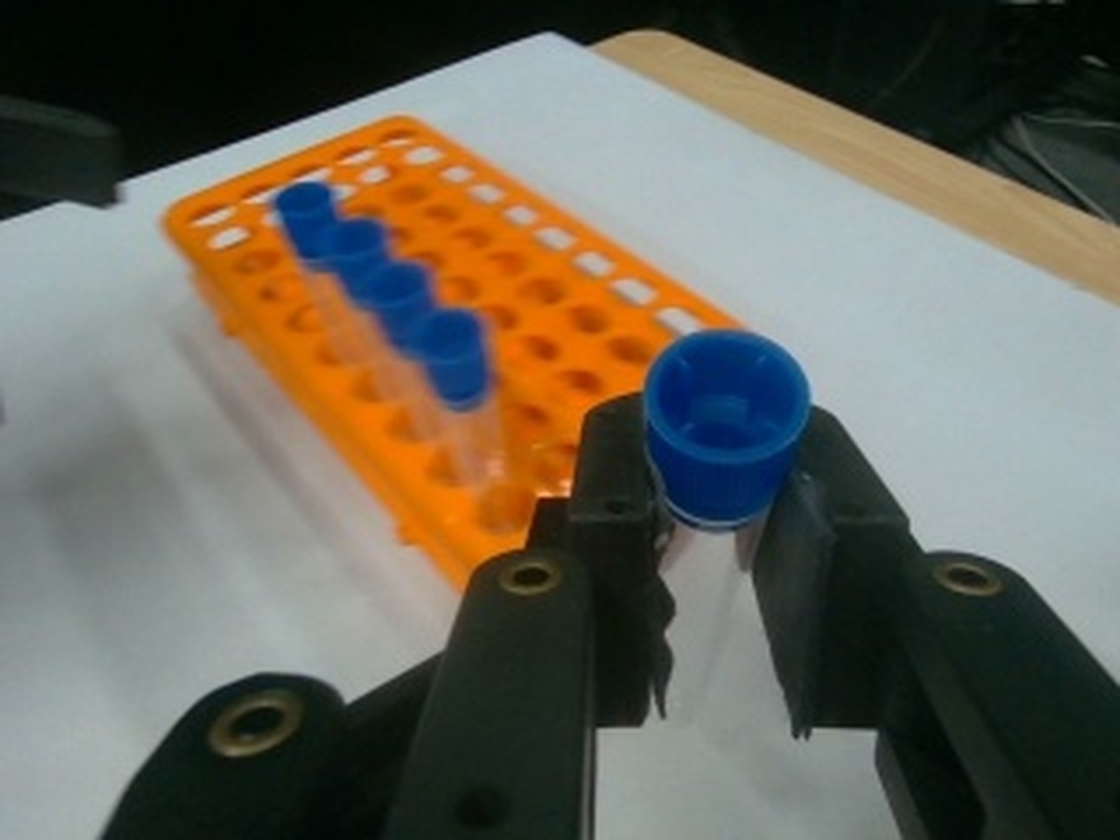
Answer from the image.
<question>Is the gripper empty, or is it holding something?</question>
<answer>The gripper is holding something between its jaws.</answer>
<question>Give me a length estimate for the blue cap at (726, 428). Answer in m. Number only.</question>
<answer>0.023</answer>
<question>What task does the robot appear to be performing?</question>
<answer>Handling capped test tubes</answer>
<question>Estimate the blue cap at (726, 428)'s real width, not how big it looks in the image. Answer in m. Number only.</question>
<answer>0.016</answer>
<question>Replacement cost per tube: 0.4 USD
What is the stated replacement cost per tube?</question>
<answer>0.4 USD</answer>
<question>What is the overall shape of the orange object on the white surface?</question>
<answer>The orange object is rectangular with rounded corners.</answer>
